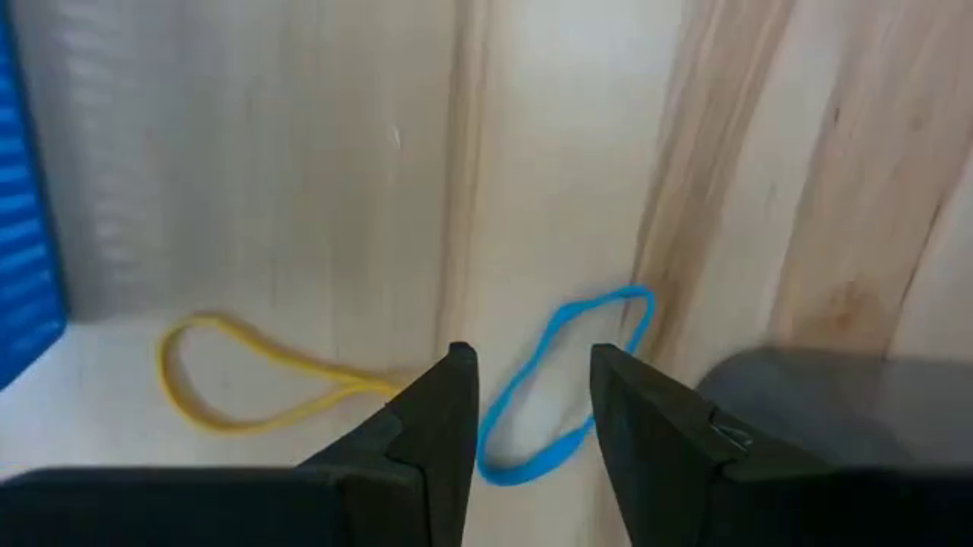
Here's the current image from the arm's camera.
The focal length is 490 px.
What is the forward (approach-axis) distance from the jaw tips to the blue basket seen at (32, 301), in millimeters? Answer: approx. 22 millimeters
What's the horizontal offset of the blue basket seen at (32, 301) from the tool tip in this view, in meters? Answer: left: 0.132 meters
